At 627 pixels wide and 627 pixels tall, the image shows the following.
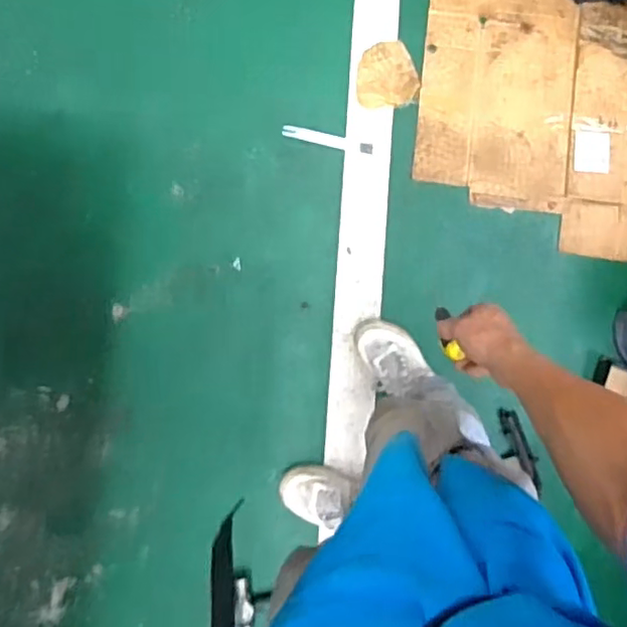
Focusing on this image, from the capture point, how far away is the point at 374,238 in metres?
1.31

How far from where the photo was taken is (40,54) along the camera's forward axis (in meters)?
1.33

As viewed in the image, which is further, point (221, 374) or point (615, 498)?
point (221, 374)

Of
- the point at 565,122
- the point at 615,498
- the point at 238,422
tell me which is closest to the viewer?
the point at 615,498

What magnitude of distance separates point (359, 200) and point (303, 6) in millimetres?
453

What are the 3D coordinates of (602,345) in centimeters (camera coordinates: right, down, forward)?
(64.2, 6.2, 129.7)

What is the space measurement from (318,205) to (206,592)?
0.82 m

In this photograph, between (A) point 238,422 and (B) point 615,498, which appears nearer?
(B) point 615,498

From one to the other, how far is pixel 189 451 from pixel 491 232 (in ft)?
2.60

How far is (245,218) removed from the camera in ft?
4.34

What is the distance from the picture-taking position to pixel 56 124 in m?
1.34

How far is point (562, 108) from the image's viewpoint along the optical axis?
1.22 metres

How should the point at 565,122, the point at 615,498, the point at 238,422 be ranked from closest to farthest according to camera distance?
1. the point at 615,498
2. the point at 565,122
3. the point at 238,422

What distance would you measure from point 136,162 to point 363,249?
1.709 ft

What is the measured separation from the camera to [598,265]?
126.0 centimetres

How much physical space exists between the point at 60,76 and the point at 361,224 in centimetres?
72.4

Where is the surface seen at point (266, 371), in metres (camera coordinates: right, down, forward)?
(-0.087, 0.105, 1.373)

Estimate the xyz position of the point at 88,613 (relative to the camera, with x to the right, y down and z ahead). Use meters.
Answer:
(-0.445, 0.590, 1.492)

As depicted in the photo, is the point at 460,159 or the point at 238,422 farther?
the point at 238,422

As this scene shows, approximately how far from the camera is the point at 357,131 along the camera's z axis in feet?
4.21

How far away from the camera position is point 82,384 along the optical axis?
4.588 feet

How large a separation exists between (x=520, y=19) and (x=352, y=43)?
0.39 m

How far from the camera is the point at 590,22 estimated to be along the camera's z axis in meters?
1.20
